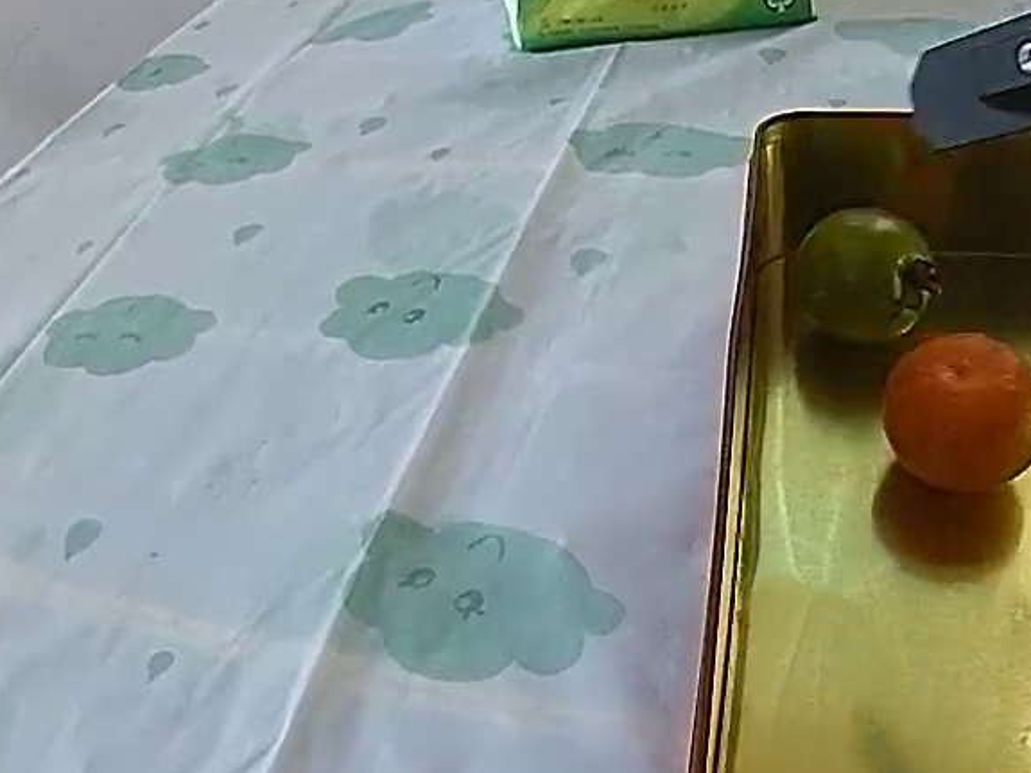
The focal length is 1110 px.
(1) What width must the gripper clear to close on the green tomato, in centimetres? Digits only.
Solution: 3.6
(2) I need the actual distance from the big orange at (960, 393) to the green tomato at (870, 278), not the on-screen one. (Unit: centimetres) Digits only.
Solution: 4.8
